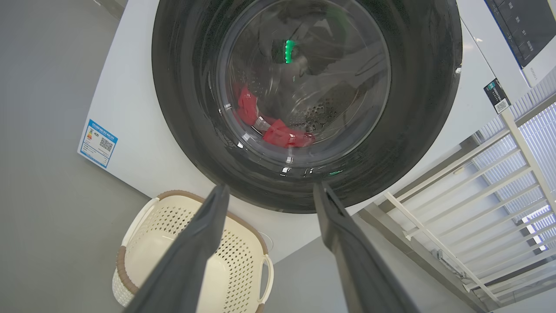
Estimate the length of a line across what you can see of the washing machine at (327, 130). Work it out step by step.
True size ≈ 76.3 cm
Edge pixels: (83, 130), (476, 130)
Size in the image = 476 - 83 = 393 px
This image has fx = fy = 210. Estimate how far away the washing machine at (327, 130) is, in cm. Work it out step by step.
Depth = focal length * true size / size in the image = 210 * 76.3 / 393 = 40.8 cm
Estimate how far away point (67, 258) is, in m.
0.36
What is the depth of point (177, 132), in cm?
37.3
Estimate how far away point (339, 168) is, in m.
0.40
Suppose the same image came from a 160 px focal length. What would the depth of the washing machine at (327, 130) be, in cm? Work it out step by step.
Depth = focal length * true size / size in the image = 160 * 76.3 / 393 = 31.1 cm
